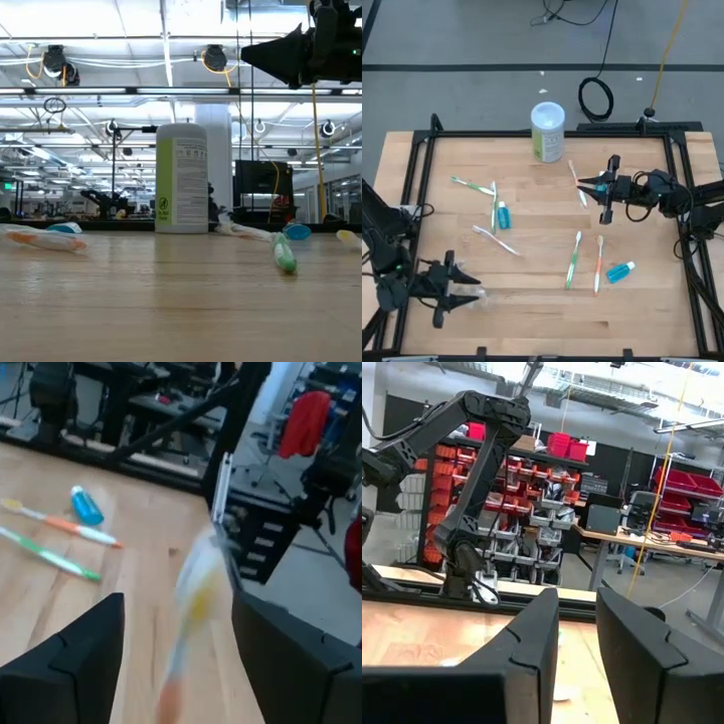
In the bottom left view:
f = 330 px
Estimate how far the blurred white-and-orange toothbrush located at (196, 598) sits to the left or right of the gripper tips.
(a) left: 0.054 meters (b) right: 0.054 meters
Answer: (b) right: 0.054 meters
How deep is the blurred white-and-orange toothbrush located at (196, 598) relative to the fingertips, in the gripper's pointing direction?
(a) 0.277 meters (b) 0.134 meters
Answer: (a) 0.277 meters
